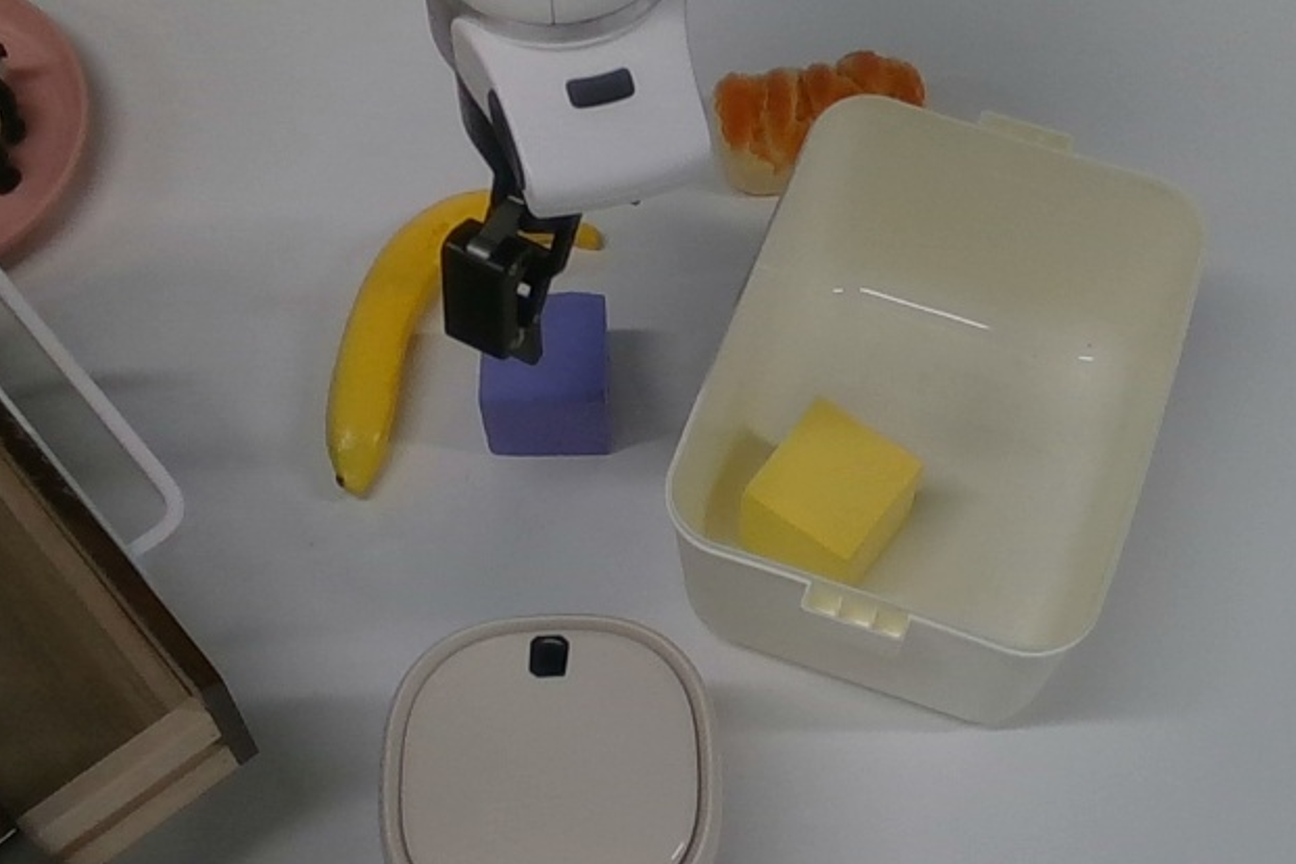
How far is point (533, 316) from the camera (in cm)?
74.0
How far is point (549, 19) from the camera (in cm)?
59.0
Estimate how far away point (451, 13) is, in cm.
60.7
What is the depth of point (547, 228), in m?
0.716
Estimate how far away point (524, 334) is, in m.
0.759
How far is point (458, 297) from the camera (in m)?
0.708
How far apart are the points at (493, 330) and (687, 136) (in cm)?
14.8
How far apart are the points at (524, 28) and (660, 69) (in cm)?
4.5
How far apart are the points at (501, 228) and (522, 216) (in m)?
0.010
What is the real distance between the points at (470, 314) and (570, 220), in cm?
5.5
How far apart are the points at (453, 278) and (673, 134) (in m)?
0.137
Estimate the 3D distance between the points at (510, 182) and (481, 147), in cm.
1.7
